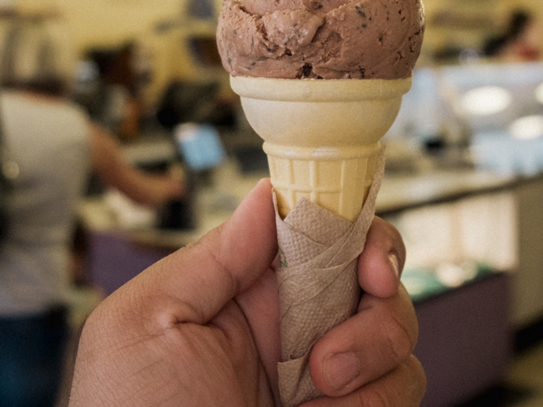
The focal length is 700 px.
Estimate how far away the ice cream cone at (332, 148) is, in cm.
78.9
